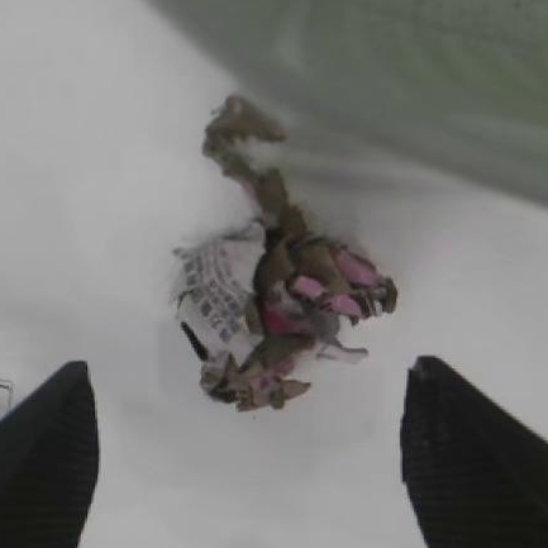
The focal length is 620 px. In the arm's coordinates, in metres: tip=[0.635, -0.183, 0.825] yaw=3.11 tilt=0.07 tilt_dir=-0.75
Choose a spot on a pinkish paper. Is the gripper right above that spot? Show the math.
Pinkish paper: at (281, 301)
Going straight down, the gripper lands at: (247, 352)
Error right in the image ≈ 0.008 m
Error up in the image ≈ 0.009 m
Image right, in the arm's axes = (cos(yaw), sin(yaw)) = (cos(3.11), sin(3.11)) = (-1.000, 0.032)
Image up, in the arm's axes = (-sin(yaw), cos(yaw)) = (-0.032, -1.000)
Move = error right × image right + error up × image up = 0.008 × (-1.000, 0.032) + 0.009 × (-0.032, -1.000) = (-0.008, -0.009) m
New position = tip + move = (0.635, -0.183) + (-0.008, -0.009) = (0.627, -0.192) m
Length of the move = √((-0.008)² + (-0.009)²) = 0.012 m
Lined up (within 0.02 m)? 0.012 < 0.02, so yes
